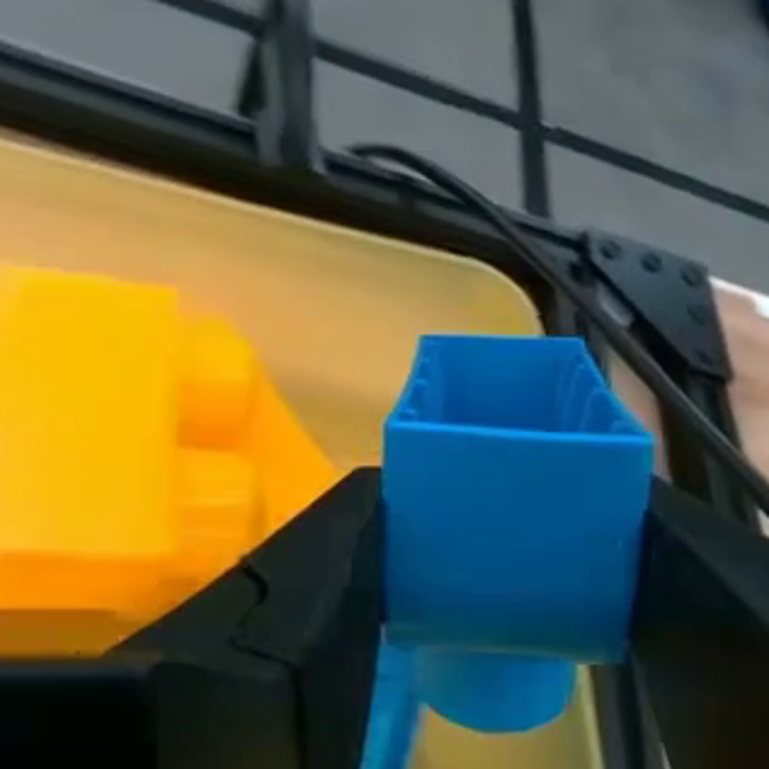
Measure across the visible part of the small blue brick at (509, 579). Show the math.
Physical span ≈ 6.2 cm
Endpoints: (499, 731), (526, 339)
Span in pixels = √((526 - 499)² + (731 - 339)²) = 393 px
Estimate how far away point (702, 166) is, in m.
2.25
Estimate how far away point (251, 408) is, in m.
0.18
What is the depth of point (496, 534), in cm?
9.2
